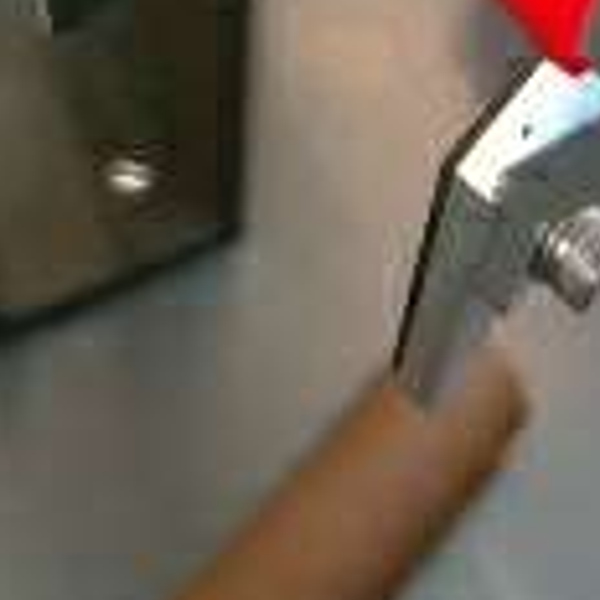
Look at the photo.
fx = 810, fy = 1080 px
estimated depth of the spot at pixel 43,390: 22.9 centimeters
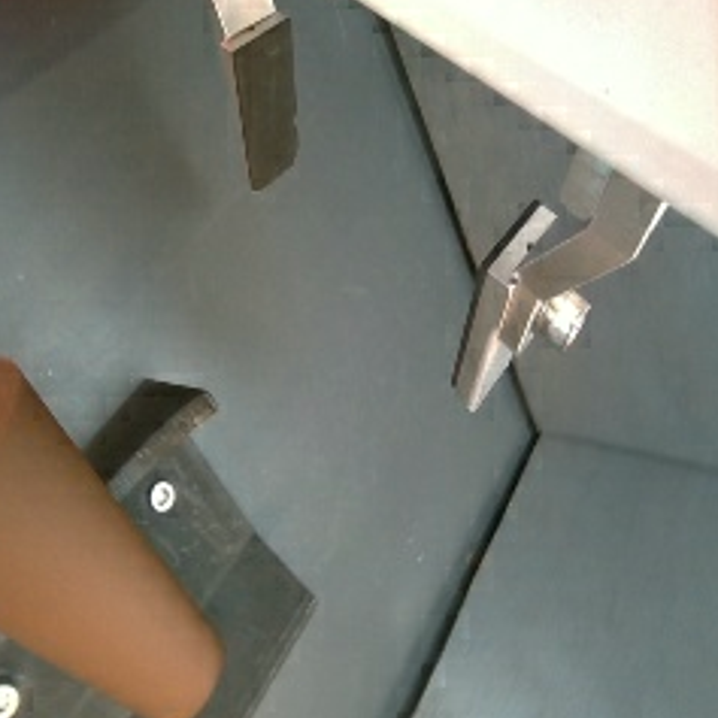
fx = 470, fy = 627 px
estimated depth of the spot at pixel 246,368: 23.9 centimeters
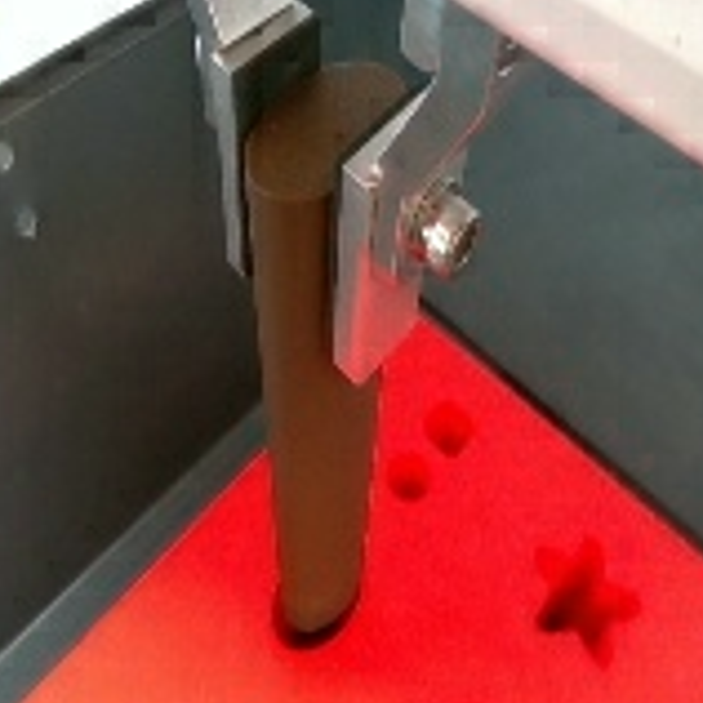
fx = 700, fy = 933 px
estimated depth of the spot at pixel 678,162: 33.2 centimeters
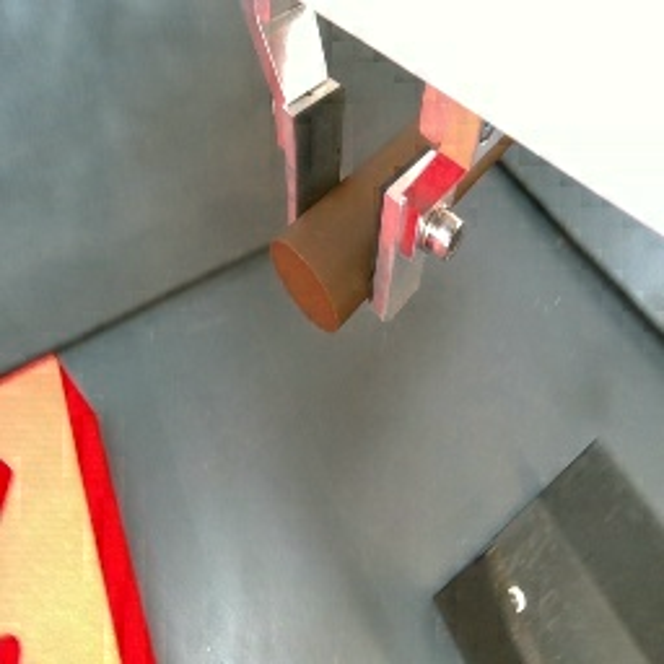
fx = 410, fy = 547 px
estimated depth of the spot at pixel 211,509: 22.9 centimeters
